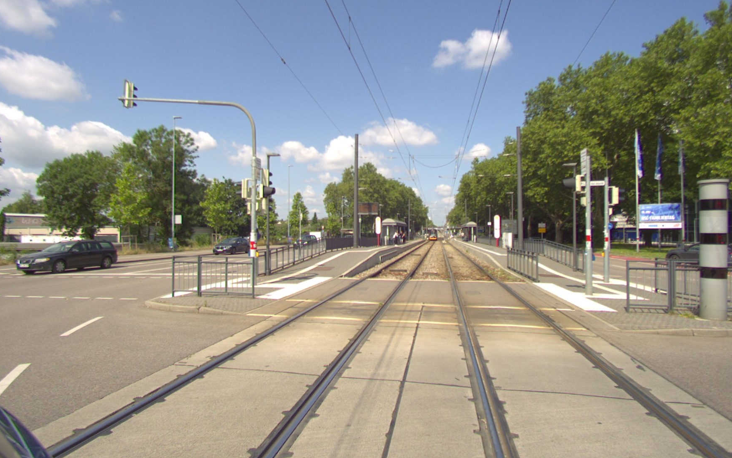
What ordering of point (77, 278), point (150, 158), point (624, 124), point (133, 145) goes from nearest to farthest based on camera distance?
point (77, 278) < point (624, 124) < point (133, 145) < point (150, 158)

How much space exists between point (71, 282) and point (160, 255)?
20315 millimetres

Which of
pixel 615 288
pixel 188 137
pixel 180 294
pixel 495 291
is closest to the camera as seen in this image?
pixel 180 294

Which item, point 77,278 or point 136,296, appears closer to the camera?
point 136,296

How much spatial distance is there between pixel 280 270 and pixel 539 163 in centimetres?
4162

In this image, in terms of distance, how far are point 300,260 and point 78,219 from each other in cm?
4933

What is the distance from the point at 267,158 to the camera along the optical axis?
16.0 m

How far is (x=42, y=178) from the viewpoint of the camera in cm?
5600

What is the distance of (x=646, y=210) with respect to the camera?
38581mm

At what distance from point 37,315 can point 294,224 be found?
207 feet

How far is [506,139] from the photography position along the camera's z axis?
237 ft

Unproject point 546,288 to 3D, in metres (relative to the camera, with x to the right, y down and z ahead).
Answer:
(5.16, 1.65, 12.29)

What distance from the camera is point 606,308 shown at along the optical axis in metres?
8.79

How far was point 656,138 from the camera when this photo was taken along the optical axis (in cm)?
4319

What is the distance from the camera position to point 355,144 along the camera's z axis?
31571 millimetres

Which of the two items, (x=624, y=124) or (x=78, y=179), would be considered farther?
(x=78, y=179)

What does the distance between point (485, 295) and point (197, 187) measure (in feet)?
197

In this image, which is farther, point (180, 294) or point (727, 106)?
point (727, 106)

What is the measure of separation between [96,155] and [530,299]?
6541cm

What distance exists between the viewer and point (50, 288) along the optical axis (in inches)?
514

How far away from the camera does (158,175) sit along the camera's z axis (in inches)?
2165

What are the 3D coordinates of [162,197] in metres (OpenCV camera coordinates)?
(-28.13, -4.16, 56.38)

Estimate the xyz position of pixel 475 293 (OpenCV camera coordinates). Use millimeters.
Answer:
(2832, 1625, 11013)
